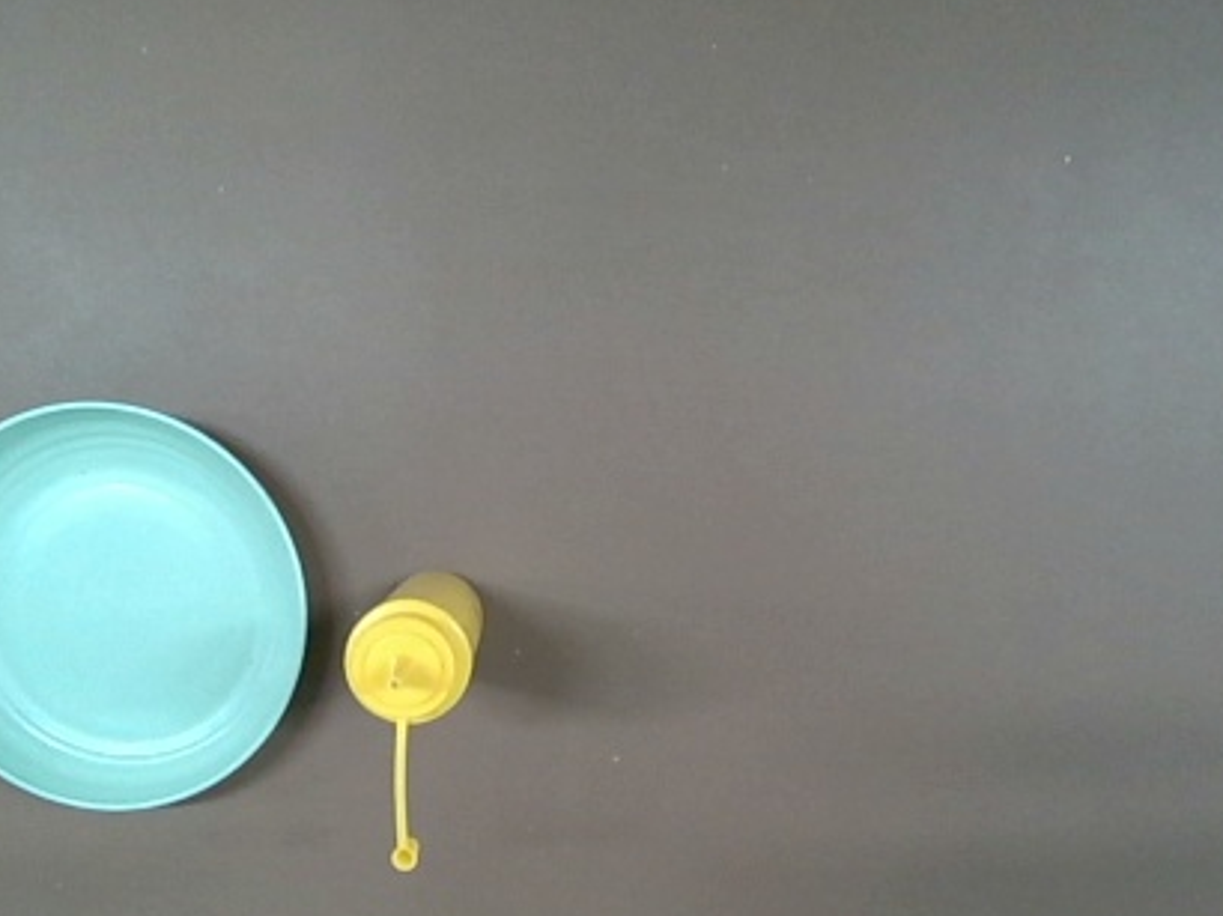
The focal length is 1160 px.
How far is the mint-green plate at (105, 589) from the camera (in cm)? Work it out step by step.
True size ≈ 19.7 cm
Edges: (102, 404), (102, 807)
Apparent size = 807 − 404 = 403 px
Depth = focal length × true size / apparent size = 1160 × 19.7 / 403 = 56.7 cm
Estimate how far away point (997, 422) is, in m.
0.551
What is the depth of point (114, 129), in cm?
54.2
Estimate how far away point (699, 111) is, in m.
0.533
